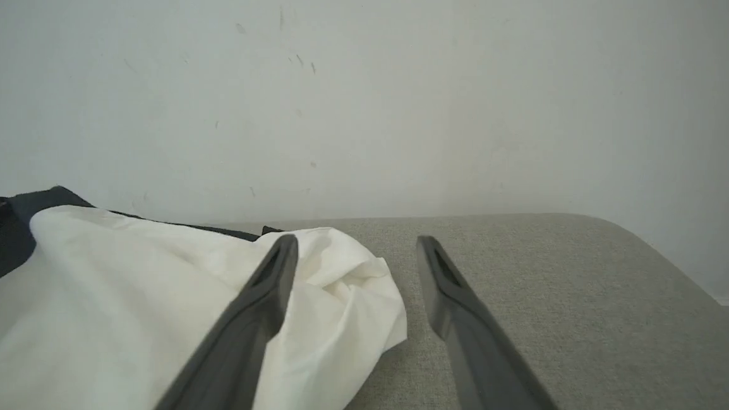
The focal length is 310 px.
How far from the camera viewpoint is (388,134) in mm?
498

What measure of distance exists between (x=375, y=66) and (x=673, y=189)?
0.529m

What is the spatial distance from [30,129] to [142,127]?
24.7 cm

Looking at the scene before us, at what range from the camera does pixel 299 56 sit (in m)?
0.451

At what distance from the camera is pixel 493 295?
284 millimetres

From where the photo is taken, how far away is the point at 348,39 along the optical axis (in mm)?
435

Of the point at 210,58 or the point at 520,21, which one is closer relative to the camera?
the point at 520,21

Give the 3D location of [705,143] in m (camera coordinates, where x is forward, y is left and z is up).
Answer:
(0.463, -0.526, 0.096)

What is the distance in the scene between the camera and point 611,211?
1.747 ft

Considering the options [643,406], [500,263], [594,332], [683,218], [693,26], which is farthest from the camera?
[683,218]

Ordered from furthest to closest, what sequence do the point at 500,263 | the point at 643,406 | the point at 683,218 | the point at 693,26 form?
1. the point at 683,218
2. the point at 693,26
3. the point at 500,263
4. the point at 643,406

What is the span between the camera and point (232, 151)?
538mm

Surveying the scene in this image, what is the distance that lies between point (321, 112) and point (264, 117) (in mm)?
95

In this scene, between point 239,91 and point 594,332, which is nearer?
point 594,332

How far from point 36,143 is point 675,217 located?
46.79 inches

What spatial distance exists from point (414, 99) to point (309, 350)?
38.8 cm

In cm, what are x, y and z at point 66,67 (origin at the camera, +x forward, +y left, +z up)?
(48.9, 49.8, 23.0)

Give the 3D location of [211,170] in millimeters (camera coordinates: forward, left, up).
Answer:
(562, 279, 62)

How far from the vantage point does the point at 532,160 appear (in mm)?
501

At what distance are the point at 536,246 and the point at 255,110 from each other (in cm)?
44.4

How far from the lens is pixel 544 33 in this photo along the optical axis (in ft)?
1.348

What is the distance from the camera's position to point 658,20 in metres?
0.390
